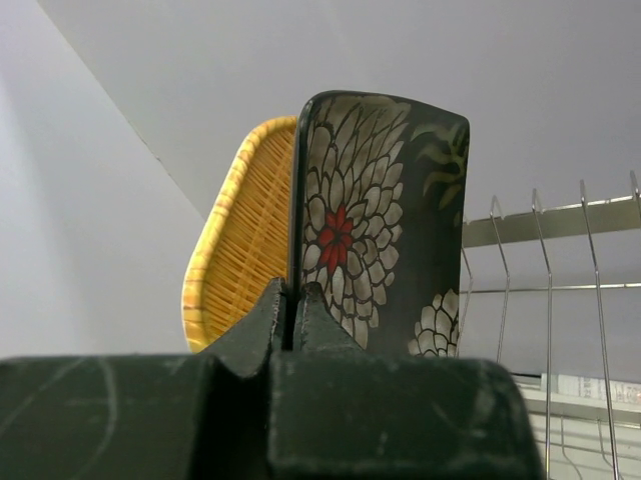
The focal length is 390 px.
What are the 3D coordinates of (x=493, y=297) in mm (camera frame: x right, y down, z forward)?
(237, 71, 515)

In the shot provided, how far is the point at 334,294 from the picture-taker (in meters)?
0.147

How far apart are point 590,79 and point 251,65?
1.114 ft

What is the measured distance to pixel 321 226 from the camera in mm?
142

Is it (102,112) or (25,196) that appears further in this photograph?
(102,112)

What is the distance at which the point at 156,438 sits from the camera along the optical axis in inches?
1.19

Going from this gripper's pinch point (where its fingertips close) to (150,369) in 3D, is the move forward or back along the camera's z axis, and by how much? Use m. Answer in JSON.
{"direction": "back", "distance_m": 0.116}

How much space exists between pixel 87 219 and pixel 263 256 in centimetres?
43.9

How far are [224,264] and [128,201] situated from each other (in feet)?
1.506

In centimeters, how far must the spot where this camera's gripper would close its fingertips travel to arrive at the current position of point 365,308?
2.8

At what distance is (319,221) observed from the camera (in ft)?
0.464

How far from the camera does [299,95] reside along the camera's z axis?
1.507 ft

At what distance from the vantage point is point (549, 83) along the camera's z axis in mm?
331

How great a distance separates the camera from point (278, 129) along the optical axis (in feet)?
0.862

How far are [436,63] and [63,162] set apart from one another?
0.497 m

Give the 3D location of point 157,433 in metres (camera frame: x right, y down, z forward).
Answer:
(-0.012, 0.015, 0.031)

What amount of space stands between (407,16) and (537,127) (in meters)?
0.156

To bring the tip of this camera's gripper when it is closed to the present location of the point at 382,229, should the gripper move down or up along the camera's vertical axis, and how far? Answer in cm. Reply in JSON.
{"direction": "up", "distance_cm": 2.3}

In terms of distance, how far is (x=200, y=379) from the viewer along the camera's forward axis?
38 mm

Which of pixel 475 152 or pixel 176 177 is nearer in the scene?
pixel 475 152

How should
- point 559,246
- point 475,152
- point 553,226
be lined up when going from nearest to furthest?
point 553,226, point 475,152, point 559,246

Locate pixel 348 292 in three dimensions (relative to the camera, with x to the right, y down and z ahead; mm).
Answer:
(13, 19, 151)

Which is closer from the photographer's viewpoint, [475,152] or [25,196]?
[475,152]

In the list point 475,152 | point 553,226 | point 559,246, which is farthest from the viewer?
point 559,246

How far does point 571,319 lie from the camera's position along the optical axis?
48.2 cm

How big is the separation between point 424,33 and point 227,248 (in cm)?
27.8

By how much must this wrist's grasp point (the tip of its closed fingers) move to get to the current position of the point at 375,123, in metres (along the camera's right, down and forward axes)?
(0.030, -0.064, 0.004)
